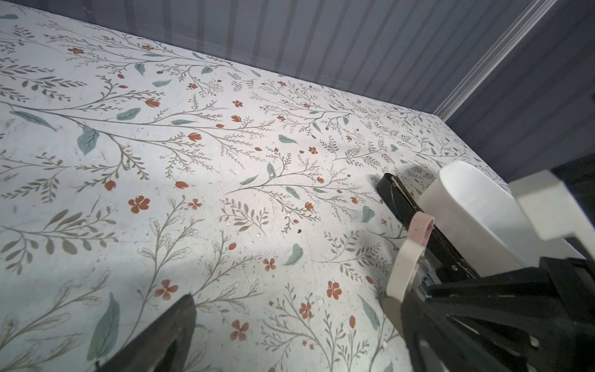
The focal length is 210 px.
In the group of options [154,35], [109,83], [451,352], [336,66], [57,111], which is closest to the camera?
[451,352]

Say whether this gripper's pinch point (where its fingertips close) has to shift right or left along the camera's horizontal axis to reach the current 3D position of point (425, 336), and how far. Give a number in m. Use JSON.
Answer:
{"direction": "right", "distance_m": 0.048}

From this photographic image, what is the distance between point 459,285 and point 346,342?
4.14 inches

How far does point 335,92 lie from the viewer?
528mm

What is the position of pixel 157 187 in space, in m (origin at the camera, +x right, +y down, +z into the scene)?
(-0.138, 0.002, 0.205)

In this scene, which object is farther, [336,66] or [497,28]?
[497,28]

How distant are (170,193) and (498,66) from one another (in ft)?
3.102

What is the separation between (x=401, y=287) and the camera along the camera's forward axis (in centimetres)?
19.2

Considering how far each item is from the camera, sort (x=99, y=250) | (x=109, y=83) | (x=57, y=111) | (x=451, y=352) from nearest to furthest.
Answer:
(x=451, y=352), (x=99, y=250), (x=57, y=111), (x=109, y=83)

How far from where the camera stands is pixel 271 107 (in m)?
0.374

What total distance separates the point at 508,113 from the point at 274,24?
2.364 feet

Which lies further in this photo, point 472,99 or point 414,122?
point 472,99

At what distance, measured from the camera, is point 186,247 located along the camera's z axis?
0.595 feet

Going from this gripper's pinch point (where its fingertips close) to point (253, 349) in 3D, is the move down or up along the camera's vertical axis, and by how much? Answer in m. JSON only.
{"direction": "down", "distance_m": 0.063}

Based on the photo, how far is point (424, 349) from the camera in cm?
8.0

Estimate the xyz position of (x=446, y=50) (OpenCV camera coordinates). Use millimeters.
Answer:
(429, -367, 604)

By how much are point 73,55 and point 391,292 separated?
46.7 centimetres

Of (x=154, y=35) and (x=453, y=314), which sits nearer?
(x=453, y=314)

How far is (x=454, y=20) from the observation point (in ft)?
1.791

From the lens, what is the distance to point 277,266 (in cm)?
20.1

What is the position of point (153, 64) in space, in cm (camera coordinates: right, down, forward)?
(-22.4, -17.5, 32.4)

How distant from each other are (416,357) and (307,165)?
248mm

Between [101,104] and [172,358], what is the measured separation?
28.4 cm

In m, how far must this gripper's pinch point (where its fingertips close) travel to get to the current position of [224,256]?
0.115

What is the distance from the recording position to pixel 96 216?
171 millimetres

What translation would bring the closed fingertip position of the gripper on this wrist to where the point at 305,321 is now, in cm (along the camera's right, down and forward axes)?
(0.7, 5.8, 8.6)

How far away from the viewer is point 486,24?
578 mm
